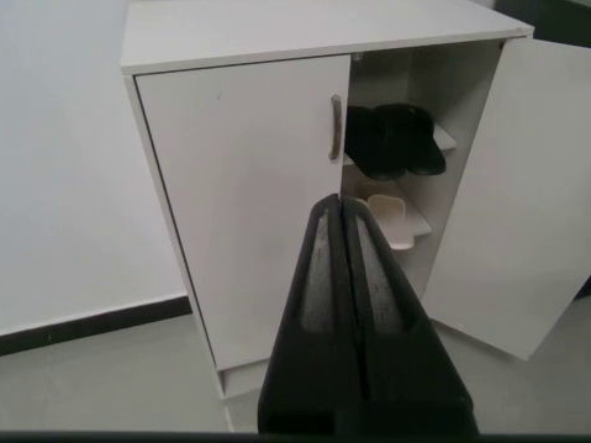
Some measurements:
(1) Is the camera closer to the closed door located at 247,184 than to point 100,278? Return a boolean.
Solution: true
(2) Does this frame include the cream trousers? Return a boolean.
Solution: false
